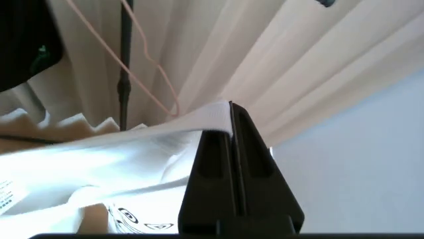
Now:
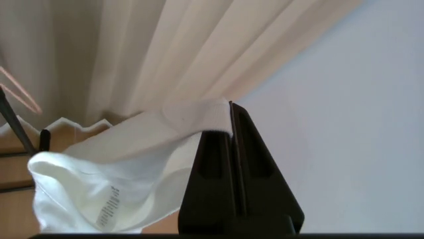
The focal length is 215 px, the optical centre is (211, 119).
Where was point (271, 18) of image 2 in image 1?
[357, 53]
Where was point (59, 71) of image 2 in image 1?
[154, 85]
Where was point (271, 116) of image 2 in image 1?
[341, 150]
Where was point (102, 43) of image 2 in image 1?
[195, 65]
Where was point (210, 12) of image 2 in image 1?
[297, 44]
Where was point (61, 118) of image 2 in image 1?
[141, 124]
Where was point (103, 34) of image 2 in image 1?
[198, 58]
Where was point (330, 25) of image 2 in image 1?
out of view
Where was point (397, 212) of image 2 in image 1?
out of view
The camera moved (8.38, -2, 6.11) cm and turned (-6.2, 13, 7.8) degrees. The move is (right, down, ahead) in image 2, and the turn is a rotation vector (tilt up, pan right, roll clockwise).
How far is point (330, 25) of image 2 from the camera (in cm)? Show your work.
Match in image 1: out of view, so can't triangulate
Depth by eye ~ 80.1 cm
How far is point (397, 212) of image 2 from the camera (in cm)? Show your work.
Match in image 1: out of view, so can't triangulate
Depth by eye ~ 66.2 cm
